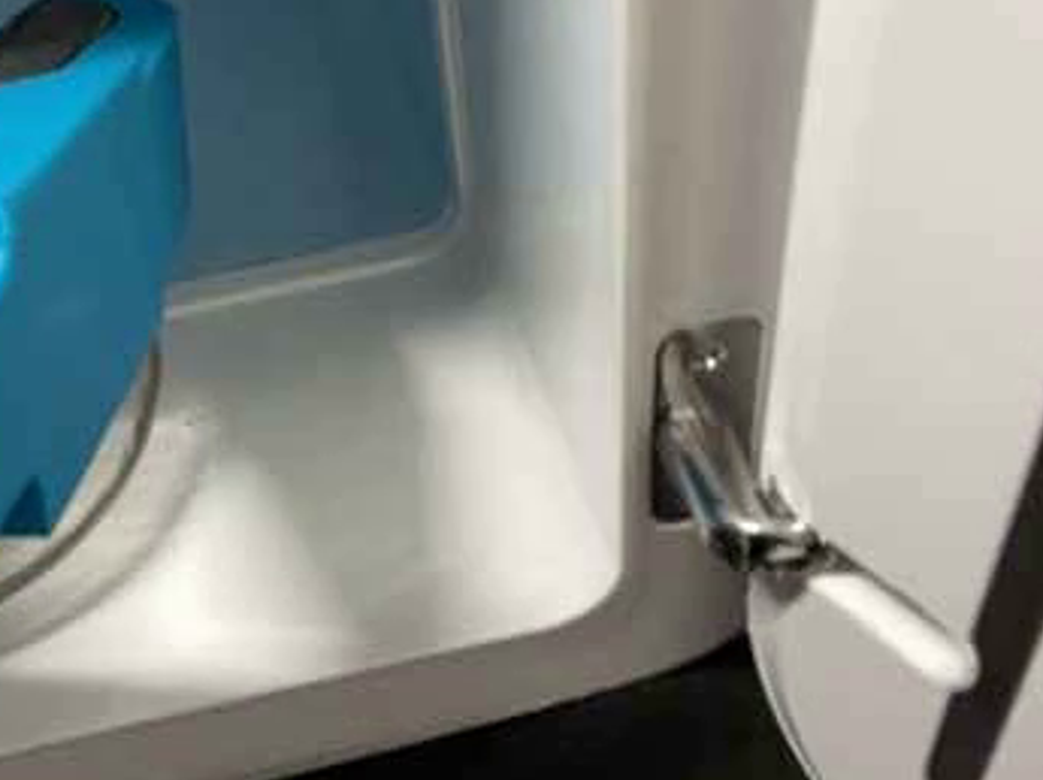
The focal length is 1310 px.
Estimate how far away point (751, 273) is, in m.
0.14
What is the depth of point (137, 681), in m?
0.18
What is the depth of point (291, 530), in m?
0.19
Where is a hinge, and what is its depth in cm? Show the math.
Position in the image: (708, 485)
Edge pixels: (683, 330), (751, 569)
Apparent size = √((751 − 683)² + (569 − 330)²) = 248 px
Physical size ≈ 2.7 cm
Depth = focal length × physical size ÷ apparent size = 1310 × 2.7 ÷ 248 = 14.3 cm
